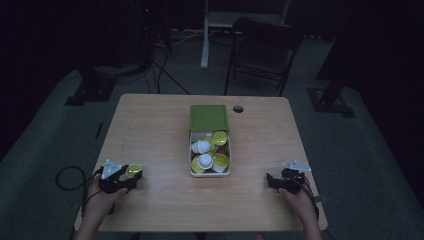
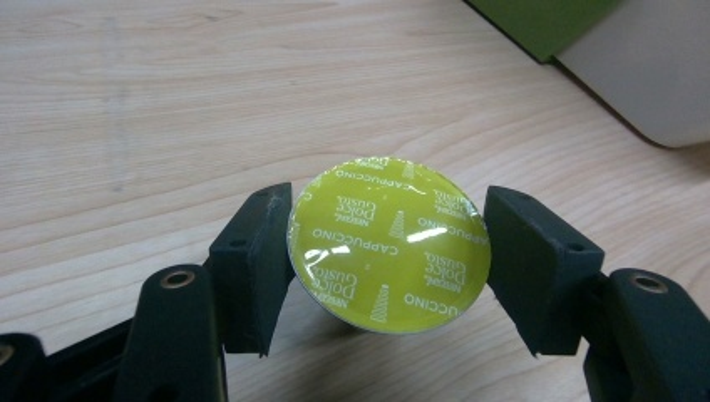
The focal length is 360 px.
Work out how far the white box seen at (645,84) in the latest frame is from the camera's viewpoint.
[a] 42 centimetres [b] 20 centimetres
b
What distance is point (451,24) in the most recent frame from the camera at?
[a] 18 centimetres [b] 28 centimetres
b
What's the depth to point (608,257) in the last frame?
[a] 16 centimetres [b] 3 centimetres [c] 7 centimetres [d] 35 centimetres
a
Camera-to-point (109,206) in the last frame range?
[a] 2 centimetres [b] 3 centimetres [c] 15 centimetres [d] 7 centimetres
c
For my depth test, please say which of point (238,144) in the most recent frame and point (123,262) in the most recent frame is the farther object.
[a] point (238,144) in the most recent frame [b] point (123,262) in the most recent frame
a
